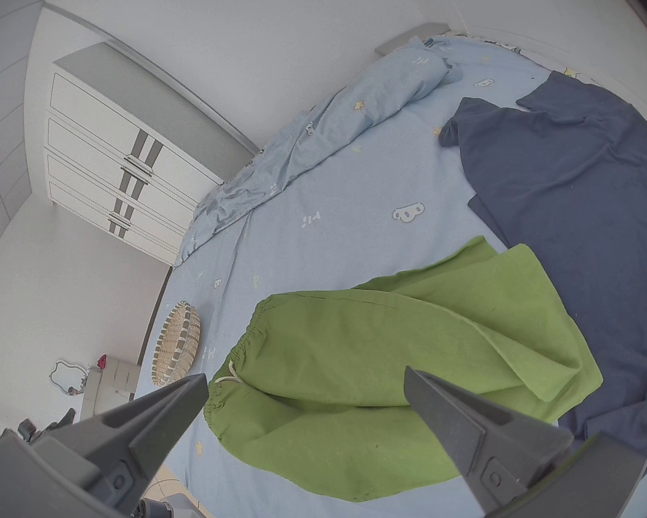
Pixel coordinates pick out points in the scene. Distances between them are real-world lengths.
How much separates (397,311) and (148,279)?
351.9 cm

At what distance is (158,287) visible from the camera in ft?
8.655

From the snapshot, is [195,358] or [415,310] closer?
[415,310]

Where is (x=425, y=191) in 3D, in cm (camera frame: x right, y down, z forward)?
(17.0, -11.1, 33.1)

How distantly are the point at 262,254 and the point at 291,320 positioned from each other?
11.03 inches

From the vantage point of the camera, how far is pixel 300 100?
4.261 feet

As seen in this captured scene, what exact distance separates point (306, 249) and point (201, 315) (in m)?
0.442

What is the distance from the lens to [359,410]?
7.58 inches

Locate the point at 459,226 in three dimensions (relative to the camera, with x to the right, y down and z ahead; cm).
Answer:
(18.9, -4.6, 27.0)

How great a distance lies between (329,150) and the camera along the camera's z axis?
58.0 cm

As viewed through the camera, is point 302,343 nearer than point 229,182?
Yes

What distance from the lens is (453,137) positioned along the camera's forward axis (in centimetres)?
32.4

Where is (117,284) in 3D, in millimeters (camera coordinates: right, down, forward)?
(-2791, 305, 2083)

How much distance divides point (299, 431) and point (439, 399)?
0.653ft

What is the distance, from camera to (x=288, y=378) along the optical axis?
10.07 inches

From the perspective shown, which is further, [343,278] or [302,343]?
[343,278]

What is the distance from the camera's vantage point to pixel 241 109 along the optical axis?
1.325m

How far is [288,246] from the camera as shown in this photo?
1.613ft

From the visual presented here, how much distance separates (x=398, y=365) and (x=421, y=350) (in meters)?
0.028

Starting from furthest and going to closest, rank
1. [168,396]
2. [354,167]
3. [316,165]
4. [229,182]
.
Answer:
[229,182] > [316,165] > [354,167] > [168,396]

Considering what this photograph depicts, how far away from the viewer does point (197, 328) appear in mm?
524

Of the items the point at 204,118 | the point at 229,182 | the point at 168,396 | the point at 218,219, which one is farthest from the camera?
the point at 204,118

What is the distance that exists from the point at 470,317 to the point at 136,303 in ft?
11.585
